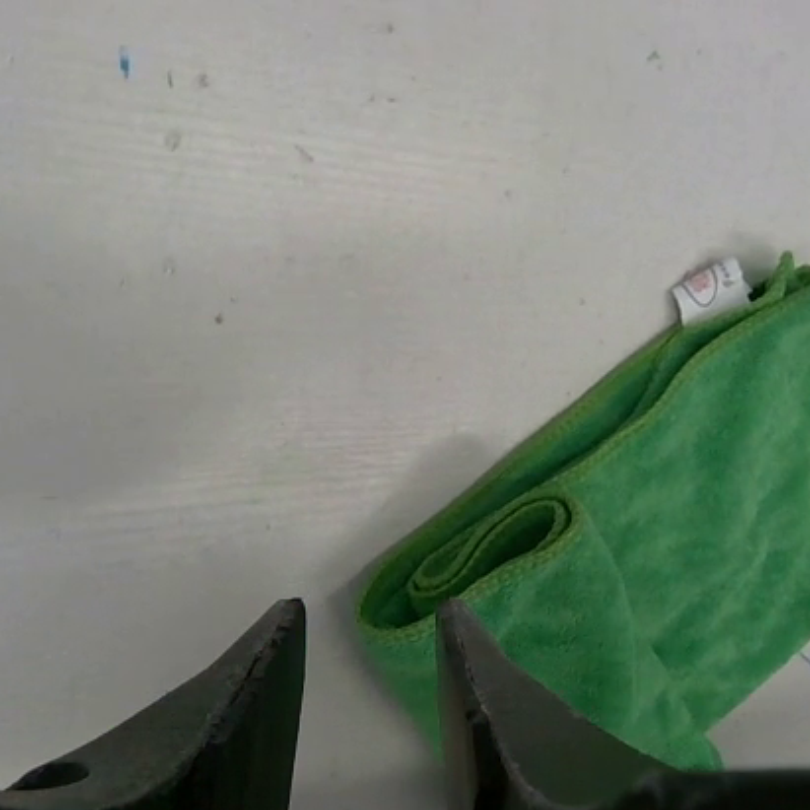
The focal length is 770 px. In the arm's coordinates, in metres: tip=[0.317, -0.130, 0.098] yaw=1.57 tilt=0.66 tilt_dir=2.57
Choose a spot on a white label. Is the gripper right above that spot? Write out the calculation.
White label: pixel (714, 290)
Spot straight below the gripper: (266, 478)
Offset right in the picture: about 0.158 m
Offset up in the picture: about 0.052 m
Picture right, in the arm's axes = (cos(yaw), sin(yaw)) = (cos(1.57), sin(1.57)) = (0.001, 1.000)
Picture up, in the arm's axes = (-sin(yaw), cos(yaw)) = (-1.000, 0.001)
Move = offset right * picture right + offset up * picture up = 0.158 * (0.001, 1.000) + 0.052 * (-1.000, 0.001) = (-0.052, 0.158) m
Goal = tip + move = (0.317, -0.130) + (-0.052, 0.158) = (0.265, 0.028) m
Distance to move = sqrt((-0.052)^2 + 0.158^2) = 0.166 m
Lined up (within 0.02 m)? 0.166 >= 0.02, so no
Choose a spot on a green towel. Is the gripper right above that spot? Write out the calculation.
Green towel: pixel (675, 533)
Spot straight below the gripper: (266, 478)
Offset right in the picture: about 0.146 m
Offset up in the picture: about -0.034 m
Picture right, in the arm's axes = (cos(yaw), sin(yaw)) = (cos(1.57), sin(1.57)) = (0.001, 1.000)
Picture up, in the arm's axes = (-sin(yaw), cos(yaw)) = (-1.000, 0.001)
Move = offset right * picture right + offset up * picture up = 0.146 * (0.001, 1.000) + (-0.034) * (-1.000, 0.001) = (0.034, 0.146) m
Goal = tip + move = (0.317, -0.130) + (0.034, 0.146) = (0.351, 0.016) m
Distance to move = sqrt(0.034^2 + 0.146^2) = 0.150 m
Lined up (within 0.02 m)? 0.150 >= 0.02, so no
